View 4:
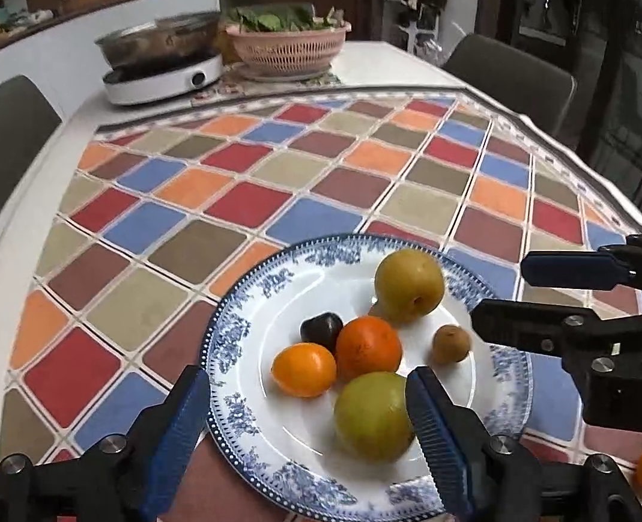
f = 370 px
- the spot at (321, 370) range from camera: 20.1 cm.
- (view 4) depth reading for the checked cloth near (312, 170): 40.5 cm.
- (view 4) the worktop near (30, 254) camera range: 30.6 cm.
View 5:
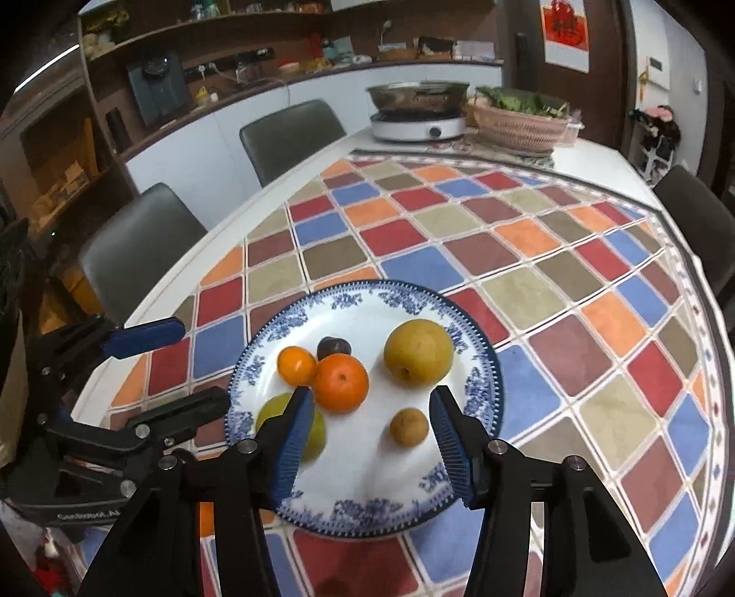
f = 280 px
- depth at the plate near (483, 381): 18.8 cm.
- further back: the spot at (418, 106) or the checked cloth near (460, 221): The spot at (418, 106).
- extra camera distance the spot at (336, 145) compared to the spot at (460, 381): 46.4 cm.
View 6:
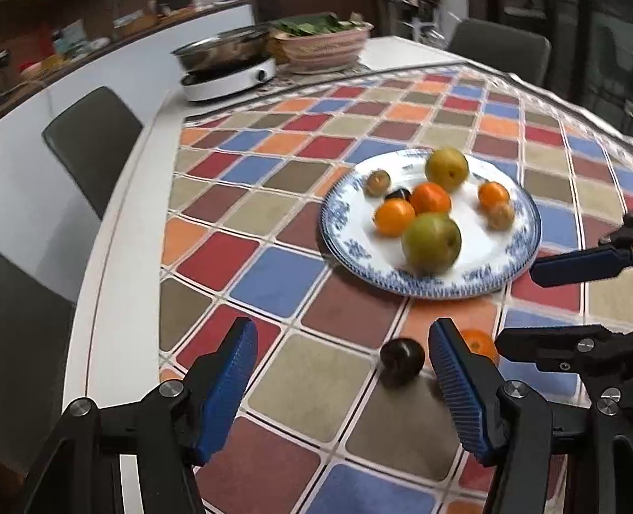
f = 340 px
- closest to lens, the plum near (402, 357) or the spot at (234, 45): The plum near (402, 357).
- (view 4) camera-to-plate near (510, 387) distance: 20.6 cm.
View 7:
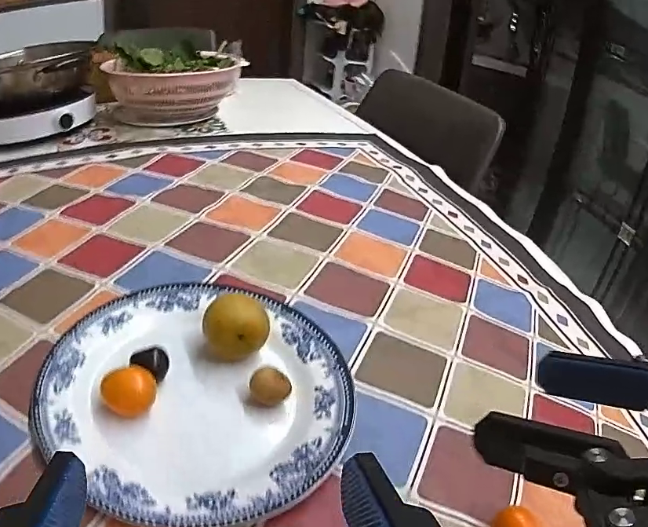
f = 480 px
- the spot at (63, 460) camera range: 9.6 cm.
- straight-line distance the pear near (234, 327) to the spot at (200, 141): 49.1 cm.
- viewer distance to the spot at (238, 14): 221.9 cm.
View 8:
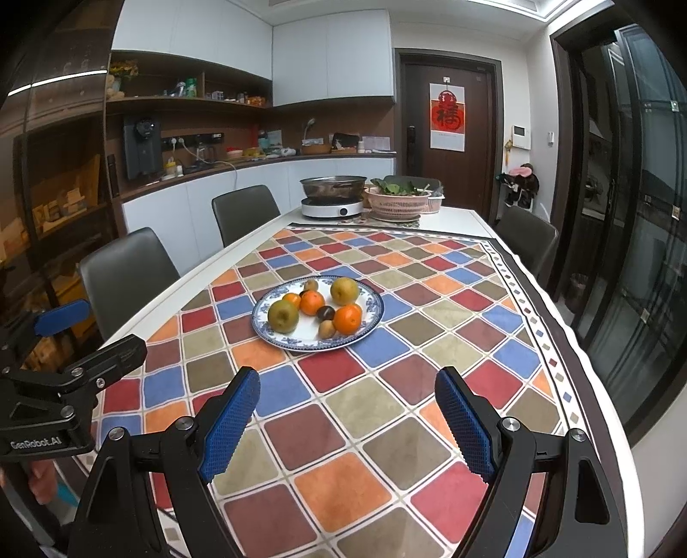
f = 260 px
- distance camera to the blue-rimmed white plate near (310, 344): 35.7 cm.
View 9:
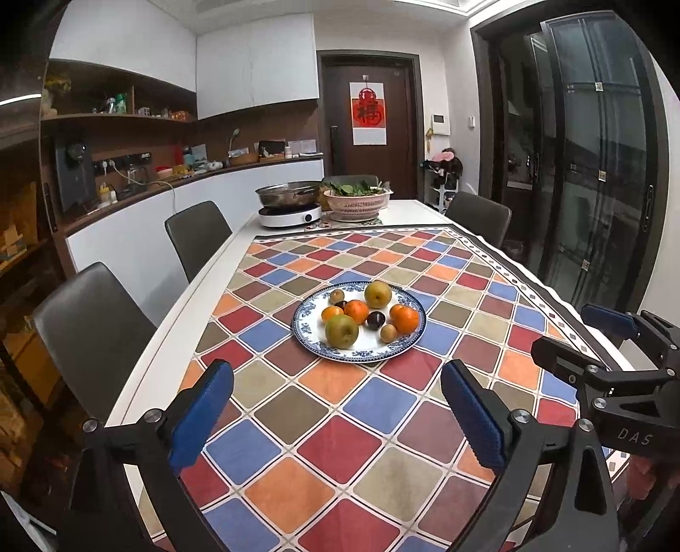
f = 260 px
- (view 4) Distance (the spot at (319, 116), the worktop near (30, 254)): 42.8 cm.
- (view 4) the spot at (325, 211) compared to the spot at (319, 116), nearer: The spot at (325, 211).
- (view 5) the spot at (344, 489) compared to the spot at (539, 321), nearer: The spot at (344, 489).
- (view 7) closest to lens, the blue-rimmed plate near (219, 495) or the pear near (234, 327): The blue-rimmed plate.
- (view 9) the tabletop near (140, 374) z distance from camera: 32.8 cm.
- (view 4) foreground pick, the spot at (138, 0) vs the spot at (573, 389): The spot at (573, 389).
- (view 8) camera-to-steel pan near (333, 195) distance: 92.2 cm.
